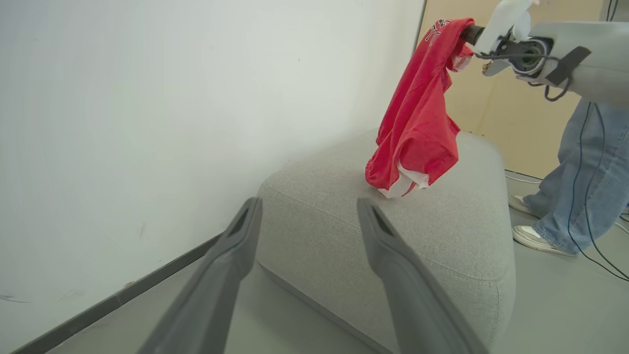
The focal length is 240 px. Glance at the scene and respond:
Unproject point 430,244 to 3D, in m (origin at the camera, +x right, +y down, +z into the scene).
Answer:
(0.199, 0.096, 0.401)

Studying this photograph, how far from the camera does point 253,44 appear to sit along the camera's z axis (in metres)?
0.686

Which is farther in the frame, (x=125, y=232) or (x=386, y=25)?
(x=386, y=25)

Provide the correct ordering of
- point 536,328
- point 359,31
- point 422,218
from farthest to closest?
point 359,31
point 536,328
point 422,218

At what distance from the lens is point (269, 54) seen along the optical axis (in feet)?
2.443

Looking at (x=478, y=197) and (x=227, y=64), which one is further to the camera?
(x=227, y=64)

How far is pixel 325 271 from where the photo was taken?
48.2cm

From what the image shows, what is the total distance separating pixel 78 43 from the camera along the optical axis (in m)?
0.393

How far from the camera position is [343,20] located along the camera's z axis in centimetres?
99.3

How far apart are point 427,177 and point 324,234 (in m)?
0.220

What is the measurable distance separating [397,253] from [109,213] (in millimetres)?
667

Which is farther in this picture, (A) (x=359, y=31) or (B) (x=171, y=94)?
(A) (x=359, y=31)

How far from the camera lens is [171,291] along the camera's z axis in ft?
2.213

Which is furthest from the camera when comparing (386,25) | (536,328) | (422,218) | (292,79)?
(386,25)

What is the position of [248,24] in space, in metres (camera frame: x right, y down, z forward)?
(-0.184, -0.460, 0.653)

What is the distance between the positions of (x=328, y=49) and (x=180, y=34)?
0.635 meters

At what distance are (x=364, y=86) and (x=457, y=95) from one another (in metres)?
0.600

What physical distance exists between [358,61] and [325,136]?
0.433 metres

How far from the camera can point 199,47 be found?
570 mm

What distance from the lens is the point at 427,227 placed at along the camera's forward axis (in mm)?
424

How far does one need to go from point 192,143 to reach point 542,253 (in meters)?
1.337

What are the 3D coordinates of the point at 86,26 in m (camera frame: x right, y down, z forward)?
(-0.408, -0.289, 0.394)

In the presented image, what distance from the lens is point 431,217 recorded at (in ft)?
1.448
